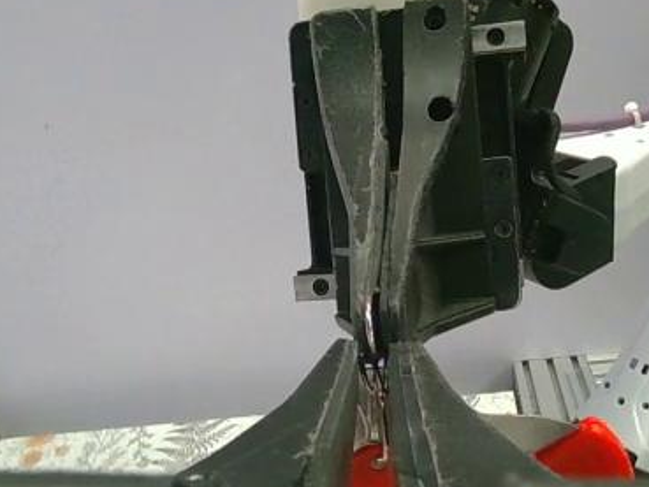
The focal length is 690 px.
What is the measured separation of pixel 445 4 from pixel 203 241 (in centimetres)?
63.4

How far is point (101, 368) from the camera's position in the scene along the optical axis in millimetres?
908

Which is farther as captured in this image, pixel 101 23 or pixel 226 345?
pixel 226 345

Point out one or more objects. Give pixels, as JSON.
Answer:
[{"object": "small metal keyring", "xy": [368, 319]}]

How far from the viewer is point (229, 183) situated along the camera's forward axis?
2.551ft

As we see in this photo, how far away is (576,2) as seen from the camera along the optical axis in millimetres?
644

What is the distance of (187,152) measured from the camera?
2.516ft

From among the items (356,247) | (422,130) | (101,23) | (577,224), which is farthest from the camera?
(101,23)

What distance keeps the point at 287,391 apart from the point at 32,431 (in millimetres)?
369

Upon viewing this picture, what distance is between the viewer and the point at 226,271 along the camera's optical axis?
827 mm

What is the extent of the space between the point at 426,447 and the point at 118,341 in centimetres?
85.3

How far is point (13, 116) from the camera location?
773mm

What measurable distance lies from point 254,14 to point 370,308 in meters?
0.601

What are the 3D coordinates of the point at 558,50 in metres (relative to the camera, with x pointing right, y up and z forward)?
(0.108, 0.089, 0.310)

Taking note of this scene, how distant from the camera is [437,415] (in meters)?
0.096

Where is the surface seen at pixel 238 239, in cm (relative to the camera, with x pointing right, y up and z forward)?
(-9.8, 0.4, 80.6)

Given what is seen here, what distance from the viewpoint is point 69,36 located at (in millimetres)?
727

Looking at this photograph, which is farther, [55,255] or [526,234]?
[55,255]
